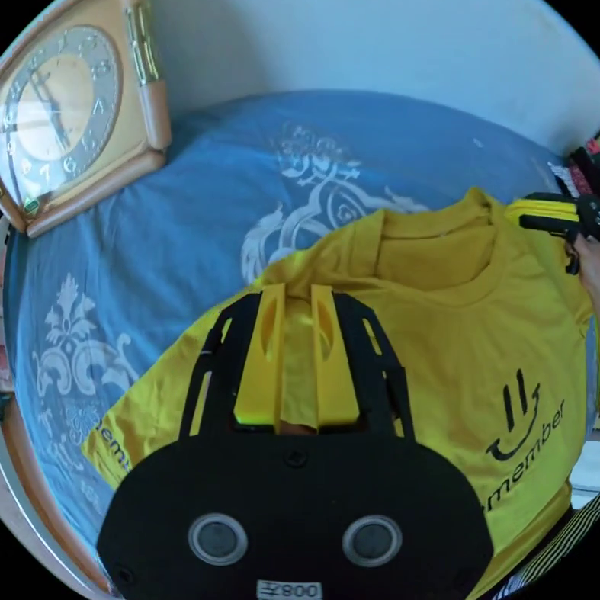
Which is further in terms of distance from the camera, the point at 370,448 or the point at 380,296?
the point at 380,296

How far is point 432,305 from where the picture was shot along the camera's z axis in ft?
0.711

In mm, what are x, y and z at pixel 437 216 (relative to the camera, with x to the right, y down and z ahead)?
(191, -115, 248)

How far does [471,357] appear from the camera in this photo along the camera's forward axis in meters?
0.210

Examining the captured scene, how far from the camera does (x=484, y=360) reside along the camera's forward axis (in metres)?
0.208

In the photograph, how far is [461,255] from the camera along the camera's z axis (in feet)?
0.777

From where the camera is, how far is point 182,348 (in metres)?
0.200

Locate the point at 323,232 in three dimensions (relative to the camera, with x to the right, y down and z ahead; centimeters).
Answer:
(2.8, -7.9, 24.6)

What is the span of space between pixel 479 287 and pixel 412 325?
5.06 inches

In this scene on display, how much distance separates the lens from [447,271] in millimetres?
232

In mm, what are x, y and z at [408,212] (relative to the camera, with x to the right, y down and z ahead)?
(151, -121, 261)

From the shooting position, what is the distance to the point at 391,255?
0.230 m

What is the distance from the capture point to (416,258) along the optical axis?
232 millimetres

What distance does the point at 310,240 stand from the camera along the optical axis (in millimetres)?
240

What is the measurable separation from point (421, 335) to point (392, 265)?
8.5cm

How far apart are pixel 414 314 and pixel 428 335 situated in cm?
2.9

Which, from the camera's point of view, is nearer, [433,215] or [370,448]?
[370,448]

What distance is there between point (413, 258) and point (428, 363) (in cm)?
12.2

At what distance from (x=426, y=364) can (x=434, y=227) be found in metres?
0.174

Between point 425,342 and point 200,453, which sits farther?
point 425,342

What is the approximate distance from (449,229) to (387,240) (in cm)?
10.7
